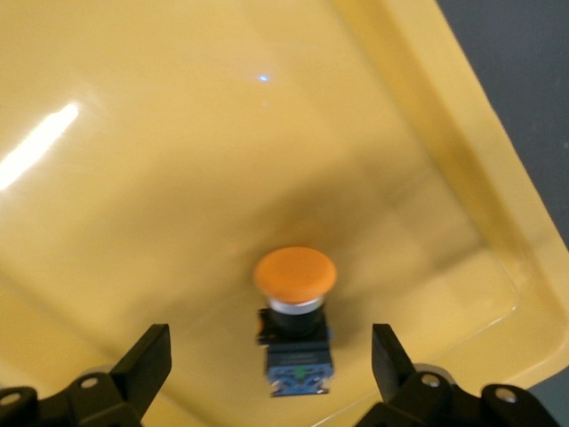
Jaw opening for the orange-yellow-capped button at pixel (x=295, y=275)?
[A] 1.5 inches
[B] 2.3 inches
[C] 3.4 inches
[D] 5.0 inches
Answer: [A]
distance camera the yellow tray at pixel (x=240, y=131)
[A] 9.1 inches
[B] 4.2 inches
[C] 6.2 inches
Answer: [C]
